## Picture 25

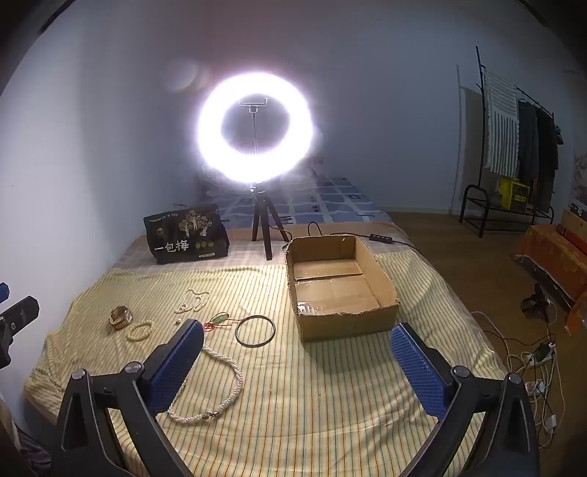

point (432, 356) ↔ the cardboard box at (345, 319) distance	25.0 centimeters
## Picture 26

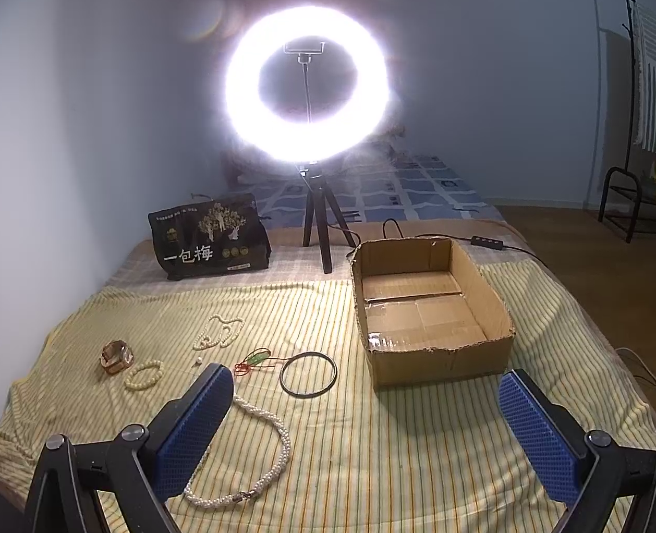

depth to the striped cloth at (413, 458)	25.8 centimeters
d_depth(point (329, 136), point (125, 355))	12.6 centimeters
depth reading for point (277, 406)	33.7 centimeters
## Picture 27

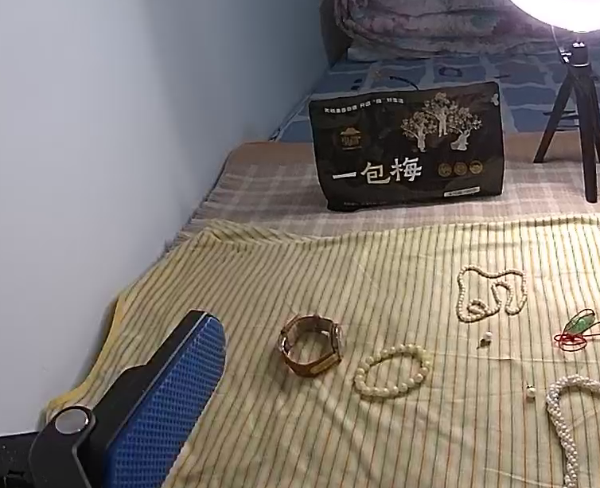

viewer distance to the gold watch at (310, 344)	45.3 centimeters
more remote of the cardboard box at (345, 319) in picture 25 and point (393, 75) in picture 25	point (393, 75) in picture 25
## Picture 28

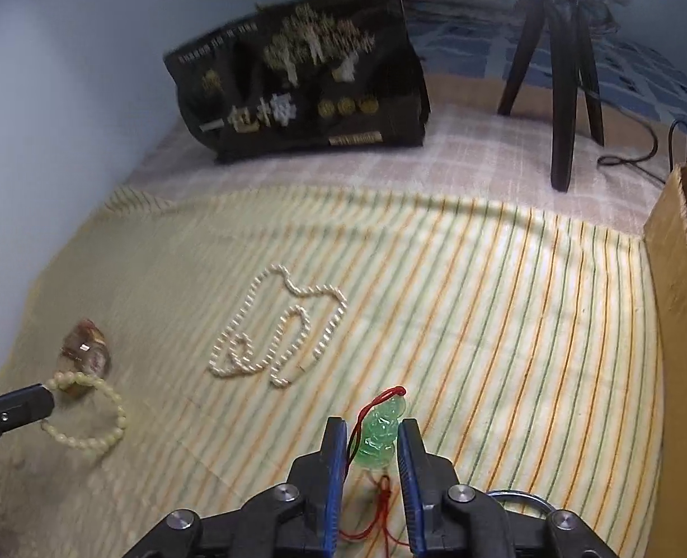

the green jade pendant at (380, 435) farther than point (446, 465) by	3.5 centimeters
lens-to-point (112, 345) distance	22.8 centimeters
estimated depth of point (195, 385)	18.7 centimeters
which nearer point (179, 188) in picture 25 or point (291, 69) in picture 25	point (179, 188) in picture 25
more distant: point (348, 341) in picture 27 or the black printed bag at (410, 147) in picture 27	the black printed bag at (410, 147) in picture 27
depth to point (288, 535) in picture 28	6.0 centimeters
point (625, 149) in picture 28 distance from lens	23.9 centimeters
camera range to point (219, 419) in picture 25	22.8 centimeters
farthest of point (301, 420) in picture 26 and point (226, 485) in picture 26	point (301, 420) in picture 26
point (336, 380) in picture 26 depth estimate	36.2 centimeters
